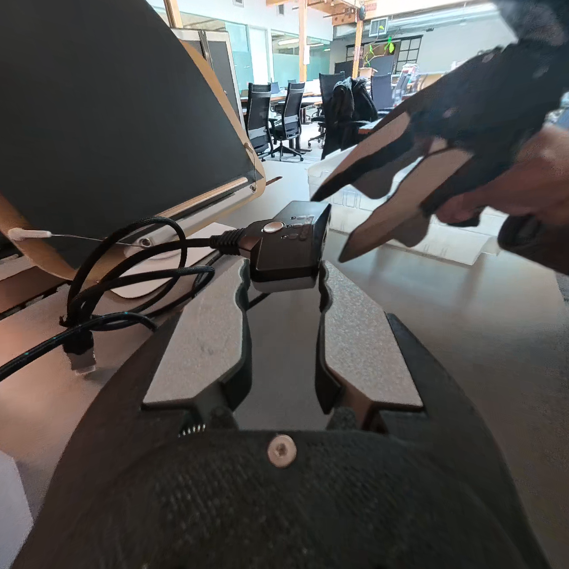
Depth-wise, of the surface at (466, 41) and the surface at (489, 377), the nearer is the surface at (489, 377).
The distance from the camera to the surface at (273, 380) is 22.3 centimeters.
A string stretched from the surface at (82, 377) to the surface at (177, 211) would measure 19.8 centimeters.
The surface at (82, 377) is at a depth of 23.5 centimeters.
